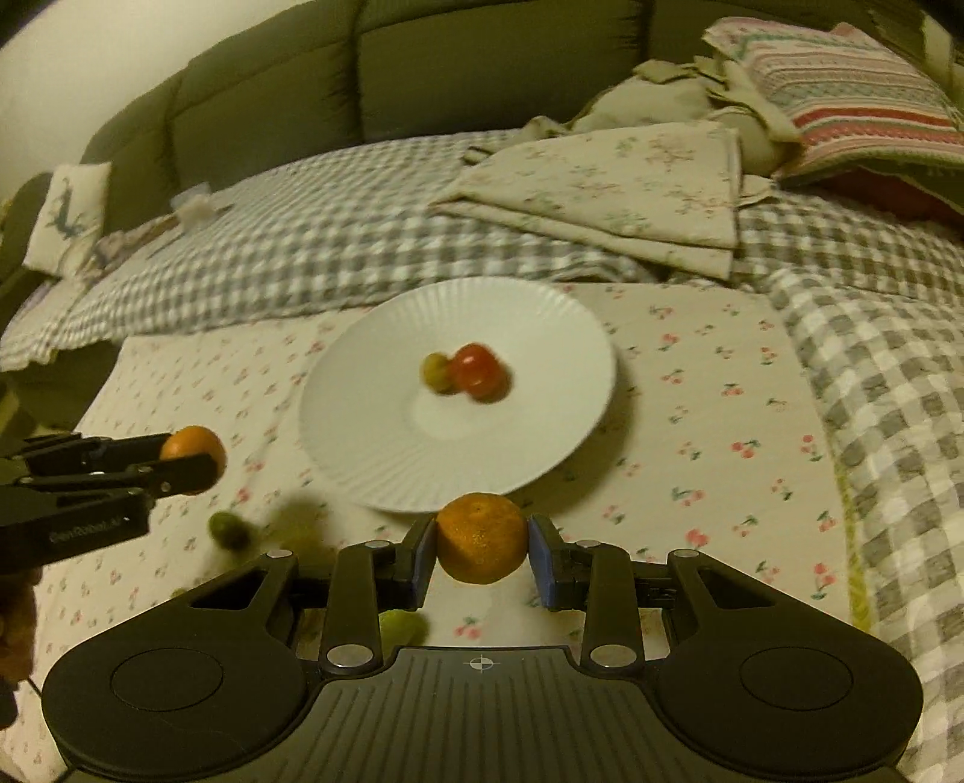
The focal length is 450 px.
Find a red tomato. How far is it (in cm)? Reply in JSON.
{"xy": [476, 373], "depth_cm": 29.5}
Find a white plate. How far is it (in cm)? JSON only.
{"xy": [399, 447], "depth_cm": 28.6}
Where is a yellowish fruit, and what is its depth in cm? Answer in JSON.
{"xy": [483, 533], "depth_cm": 12.7}
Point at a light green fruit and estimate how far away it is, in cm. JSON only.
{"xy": [403, 629], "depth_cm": 20.3}
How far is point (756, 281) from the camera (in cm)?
32.9
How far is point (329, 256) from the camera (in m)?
0.427
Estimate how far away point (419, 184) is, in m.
0.508
